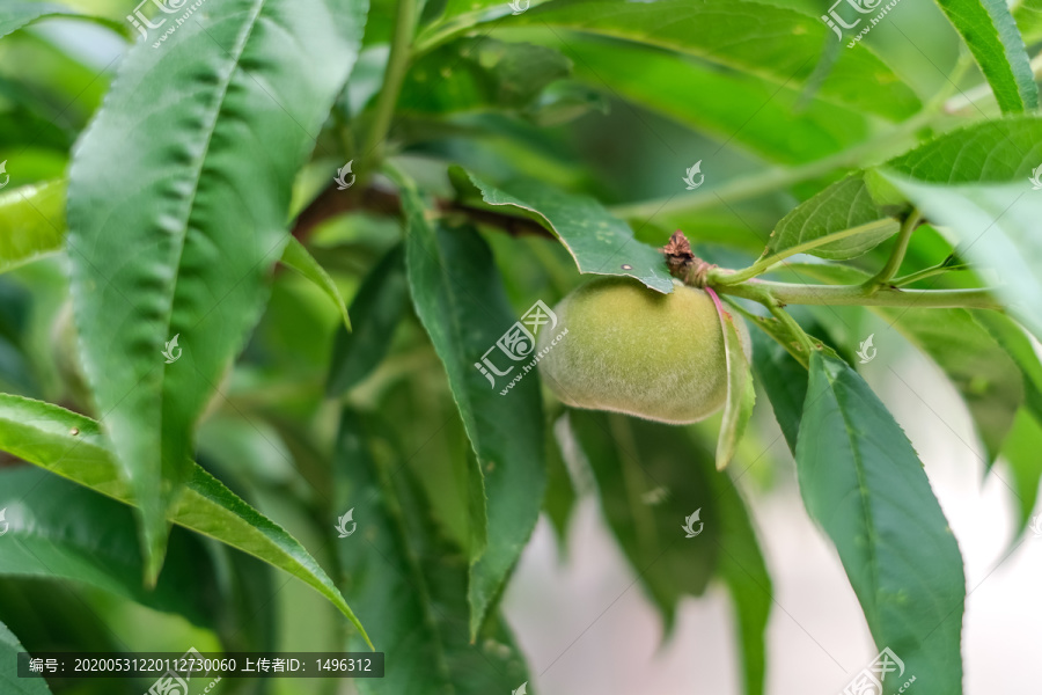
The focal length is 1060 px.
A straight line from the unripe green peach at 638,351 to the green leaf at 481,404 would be 4 cm long.
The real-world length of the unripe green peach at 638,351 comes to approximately 4 cm.
